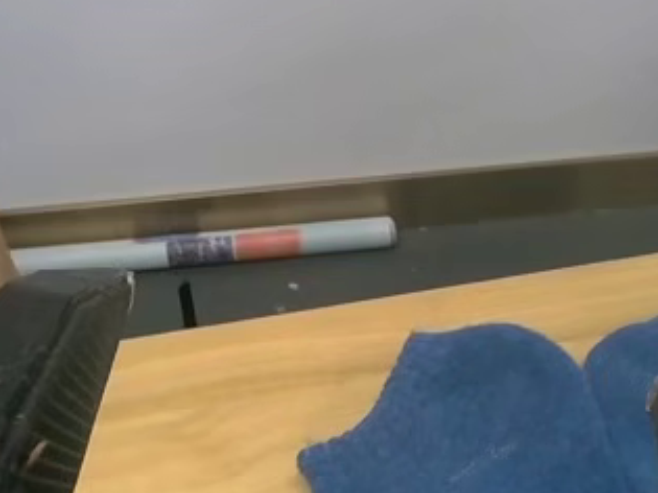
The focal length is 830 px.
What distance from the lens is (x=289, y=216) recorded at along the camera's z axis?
1194mm

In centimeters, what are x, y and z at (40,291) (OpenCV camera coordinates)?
(-2.9, 0.5, 8.3)

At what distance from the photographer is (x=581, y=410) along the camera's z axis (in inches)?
10.12

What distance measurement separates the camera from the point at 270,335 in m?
0.313

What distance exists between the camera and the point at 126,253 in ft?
3.791

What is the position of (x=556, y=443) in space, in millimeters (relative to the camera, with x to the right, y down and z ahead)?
(71, 62, 250)

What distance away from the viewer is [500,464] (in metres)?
0.248

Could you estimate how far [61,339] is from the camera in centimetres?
7.5

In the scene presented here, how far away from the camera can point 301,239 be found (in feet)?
3.948

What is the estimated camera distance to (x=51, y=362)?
7.2 centimetres

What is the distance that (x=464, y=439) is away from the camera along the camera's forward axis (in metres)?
0.256

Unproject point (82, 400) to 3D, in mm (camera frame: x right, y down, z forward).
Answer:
(-24, 15, 81)
